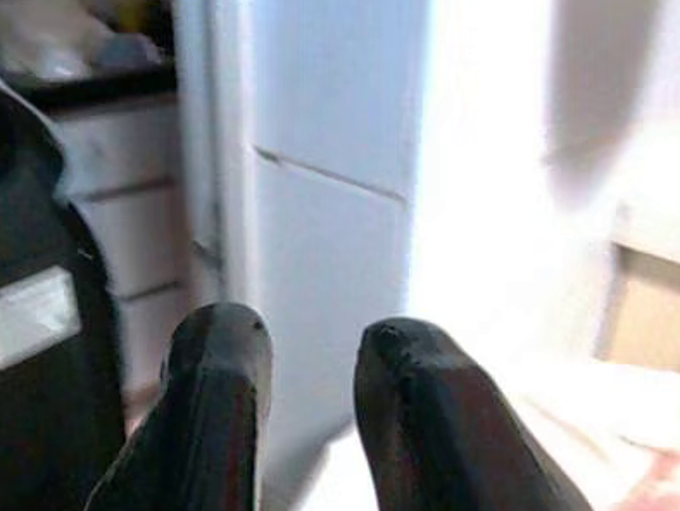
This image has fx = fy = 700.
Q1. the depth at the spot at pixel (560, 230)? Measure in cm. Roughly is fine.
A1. That's 48 cm.

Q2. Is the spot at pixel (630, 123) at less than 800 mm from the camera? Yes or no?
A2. yes

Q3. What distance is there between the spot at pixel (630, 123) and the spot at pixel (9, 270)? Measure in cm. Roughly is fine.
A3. Roughly 42 cm.

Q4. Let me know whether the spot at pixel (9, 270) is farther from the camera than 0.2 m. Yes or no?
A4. yes

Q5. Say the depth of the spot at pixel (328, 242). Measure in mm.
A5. It's roughly 425 mm from the lens.

